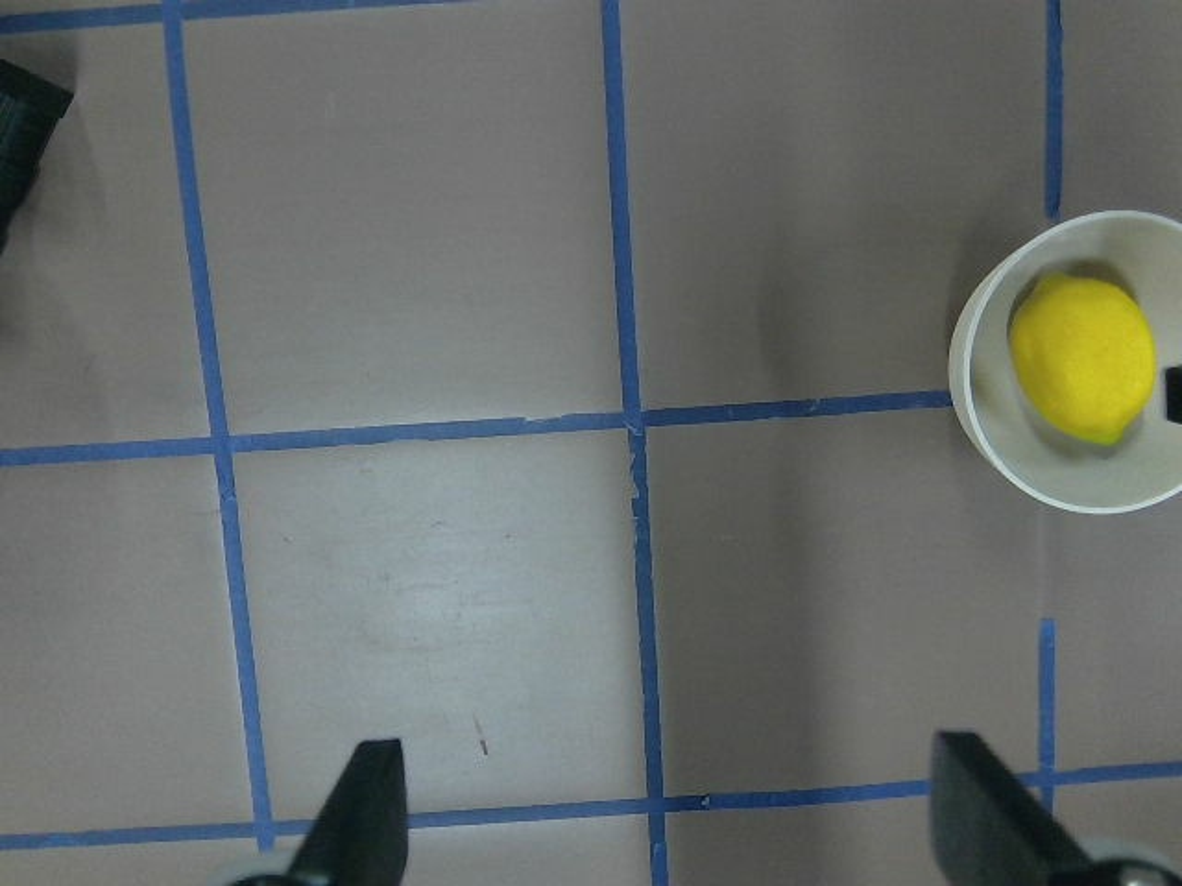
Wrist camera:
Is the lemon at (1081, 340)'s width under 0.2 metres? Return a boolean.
True
